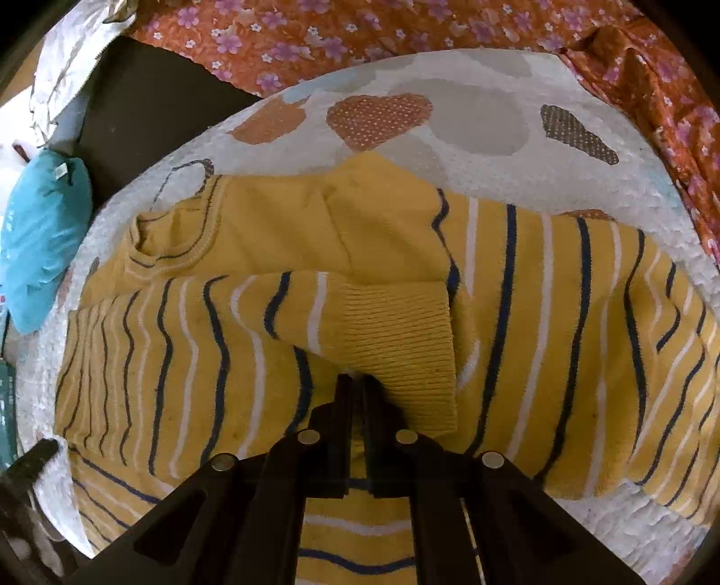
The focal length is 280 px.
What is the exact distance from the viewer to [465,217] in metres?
0.125

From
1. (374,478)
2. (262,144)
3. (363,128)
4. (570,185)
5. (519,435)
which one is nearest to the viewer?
(374,478)

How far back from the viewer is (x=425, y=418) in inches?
3.92

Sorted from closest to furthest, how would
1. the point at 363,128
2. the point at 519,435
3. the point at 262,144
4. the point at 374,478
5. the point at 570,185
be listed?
the point at 374,478, the point at 519,435, the point at 570,185, the point at 363,128, the point at 262,144

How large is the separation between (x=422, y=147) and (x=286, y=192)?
9.5 cm

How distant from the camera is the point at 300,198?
0.148 m

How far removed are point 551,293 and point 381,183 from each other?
10.3 cm

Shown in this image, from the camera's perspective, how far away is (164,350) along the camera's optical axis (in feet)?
0.451

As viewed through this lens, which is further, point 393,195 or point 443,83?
point 443,83

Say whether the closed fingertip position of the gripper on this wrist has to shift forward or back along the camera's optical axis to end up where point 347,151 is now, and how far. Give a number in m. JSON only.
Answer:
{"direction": "forward", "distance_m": 0.045}

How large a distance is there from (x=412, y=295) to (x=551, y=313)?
67 mm

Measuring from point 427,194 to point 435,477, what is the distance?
12.7 cm

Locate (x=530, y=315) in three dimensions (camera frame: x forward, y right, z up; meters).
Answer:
(0.105, 0.078, -0.004)

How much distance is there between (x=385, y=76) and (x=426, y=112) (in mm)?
93

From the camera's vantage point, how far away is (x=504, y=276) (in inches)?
4.42

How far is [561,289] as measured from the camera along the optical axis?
0.104 metres

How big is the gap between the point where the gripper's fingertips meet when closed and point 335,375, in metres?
0.018

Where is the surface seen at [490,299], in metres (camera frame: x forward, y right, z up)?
(0.110, 0.059, 0.003)

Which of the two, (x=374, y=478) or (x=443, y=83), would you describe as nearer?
(x=374, y=478)

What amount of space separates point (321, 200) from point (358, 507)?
154 mm

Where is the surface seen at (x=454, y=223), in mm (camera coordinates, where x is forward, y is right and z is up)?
(125, 49, 41)

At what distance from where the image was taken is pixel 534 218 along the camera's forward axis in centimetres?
11.9

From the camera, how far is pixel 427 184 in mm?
135

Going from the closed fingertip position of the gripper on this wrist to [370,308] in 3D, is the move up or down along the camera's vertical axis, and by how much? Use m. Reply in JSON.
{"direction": "up", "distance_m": 0.036}

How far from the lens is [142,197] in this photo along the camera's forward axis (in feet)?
0.849

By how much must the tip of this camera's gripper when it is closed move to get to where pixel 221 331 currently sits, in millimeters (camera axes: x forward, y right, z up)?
(2, -70, 24)

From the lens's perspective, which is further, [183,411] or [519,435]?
[183,411]
